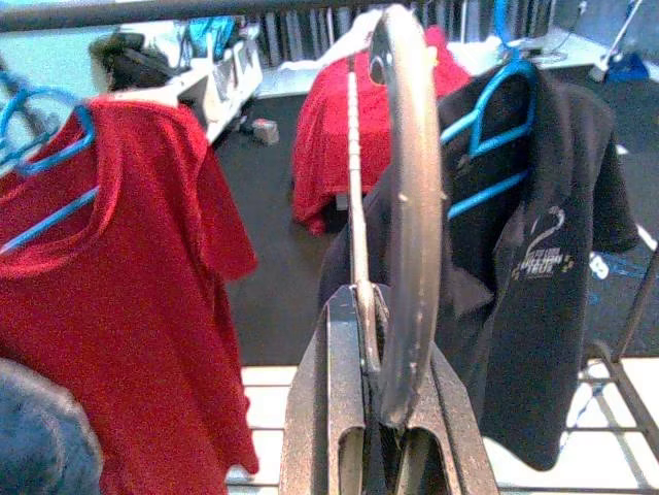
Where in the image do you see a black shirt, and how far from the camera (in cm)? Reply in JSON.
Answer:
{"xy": [546, 268], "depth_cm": 48.8}

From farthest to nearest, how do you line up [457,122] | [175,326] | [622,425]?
[622,425] > [175,326] > [457,122]

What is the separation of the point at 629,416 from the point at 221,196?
985 mm

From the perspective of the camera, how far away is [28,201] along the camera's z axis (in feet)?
1.183

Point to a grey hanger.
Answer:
[404, 206]

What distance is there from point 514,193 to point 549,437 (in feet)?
1.483

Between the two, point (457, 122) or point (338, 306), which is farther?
point (457, 122)

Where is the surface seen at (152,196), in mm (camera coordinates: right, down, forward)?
(-173, -48, 411)

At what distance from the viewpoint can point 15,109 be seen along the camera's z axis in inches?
12.80

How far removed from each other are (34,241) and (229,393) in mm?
330

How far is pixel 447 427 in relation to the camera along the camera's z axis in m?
0.067

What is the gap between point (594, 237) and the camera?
0.541 m

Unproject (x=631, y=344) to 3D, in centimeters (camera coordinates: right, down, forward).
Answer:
(77.2, 25.3, 108.2)

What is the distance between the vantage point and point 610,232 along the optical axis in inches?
20.84

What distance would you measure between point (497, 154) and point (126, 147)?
33.5cm

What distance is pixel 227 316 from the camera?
0.585 m

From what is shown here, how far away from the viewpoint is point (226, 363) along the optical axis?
0.573 m

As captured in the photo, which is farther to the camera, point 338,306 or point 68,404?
point 68,404

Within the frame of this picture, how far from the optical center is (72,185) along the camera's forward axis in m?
0.376
